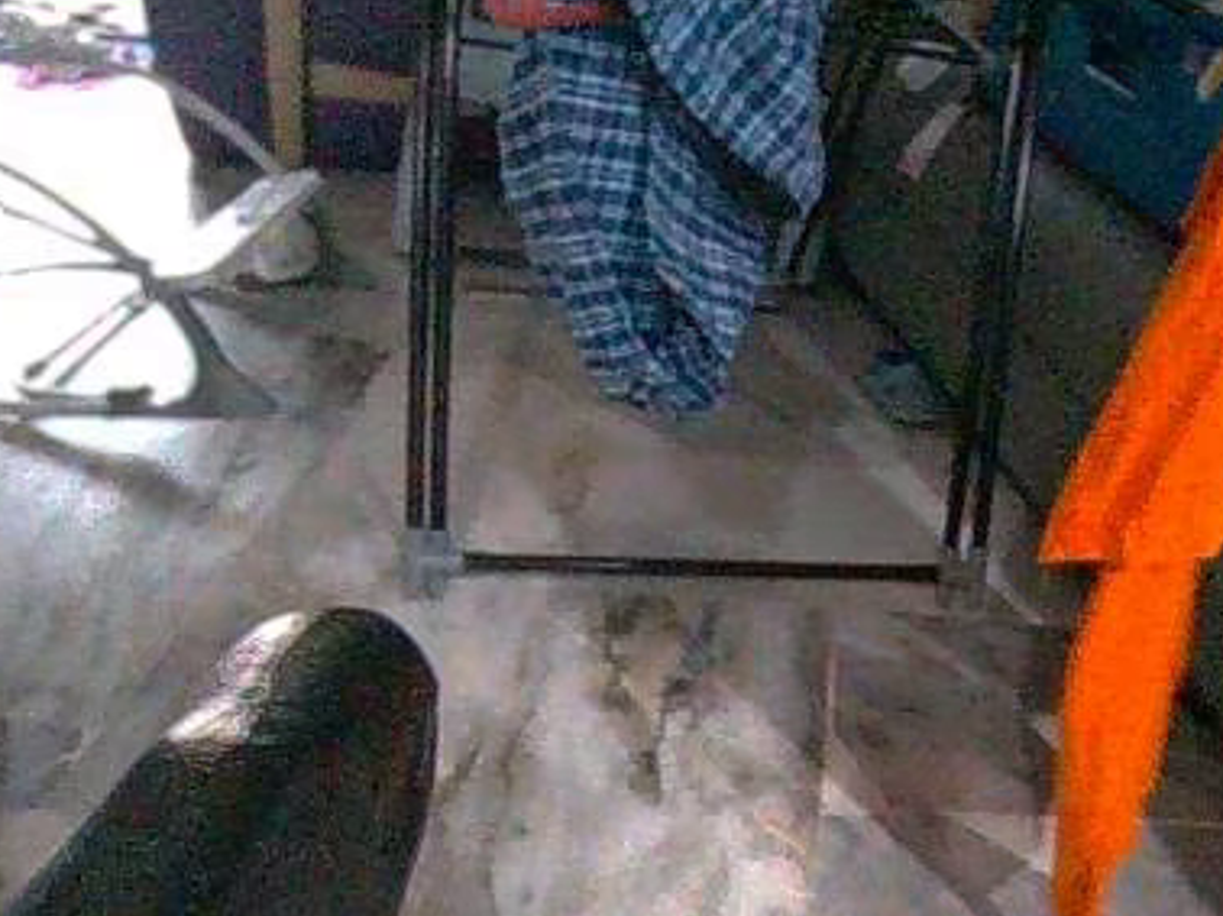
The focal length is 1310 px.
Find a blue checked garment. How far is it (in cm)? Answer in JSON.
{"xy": [658, 131], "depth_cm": 67.0}
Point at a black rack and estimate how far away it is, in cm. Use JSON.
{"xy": [441, 555], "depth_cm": 118.5}
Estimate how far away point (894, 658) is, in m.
1.280
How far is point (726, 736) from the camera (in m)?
1.145
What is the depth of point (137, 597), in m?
1.132
